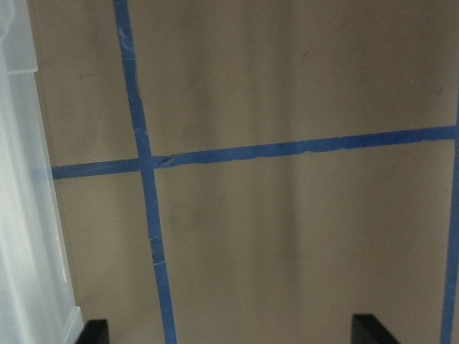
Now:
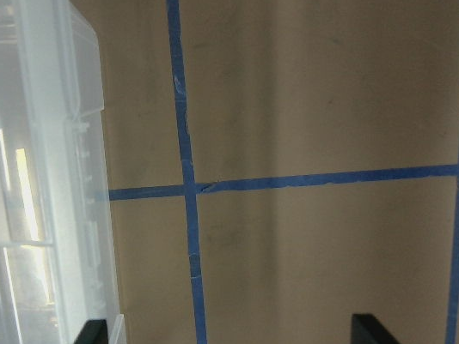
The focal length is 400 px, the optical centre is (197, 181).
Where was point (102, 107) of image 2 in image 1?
[36, 68]
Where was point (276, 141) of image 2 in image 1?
[243, 103]
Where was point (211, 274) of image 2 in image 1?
[175, 260]
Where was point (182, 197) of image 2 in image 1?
[138, 173]
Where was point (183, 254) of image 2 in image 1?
[143, 238]
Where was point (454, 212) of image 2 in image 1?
[452, 181]
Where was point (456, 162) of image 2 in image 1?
[454, 123]
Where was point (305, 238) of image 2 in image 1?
[281, 215]
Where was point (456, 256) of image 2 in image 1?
[454, 232]
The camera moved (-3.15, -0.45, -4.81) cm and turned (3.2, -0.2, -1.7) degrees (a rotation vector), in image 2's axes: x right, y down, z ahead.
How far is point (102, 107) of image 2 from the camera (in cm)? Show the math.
Match in image 1: (36, 68)
Lens distortion: small
Corrected for the turn = (36, 68) rotated by (-3.2, 0.2, 1.7) degrees = (43, 87)
Parallax in x = 43 - 102 = -59 px
Pixels from centre = 43 - 197 = -154 px
Depth = (focal length · move right - pixels from centre · move ahead) / parallax = (400 · (-3.15) - (-154) · (-4.81)) / (-59) = (-1260 - 740.74) / (-59) = -2000.74 / (-59) = 33.9 cm
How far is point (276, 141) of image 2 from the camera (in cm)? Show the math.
Match in image 1: (243, 103)
Lens distortion: small
Corrected for the turn = (243, 103) rotated by (-3.2, 0.2, 1.7) degrees = (246, 127)
Parallax in x = 246 - 276 = -30 px
Pixels from centre = 246 - 197 = 49 px
Depth = (focal length · move right - pixels from centre · move ahead) / parallax = (400 · (-3.15) - 49 · (-4.81)) / (-30) = (-1260 - (-235.69)) / (-30) = -1024.31 / (-30) = 34.1 cm
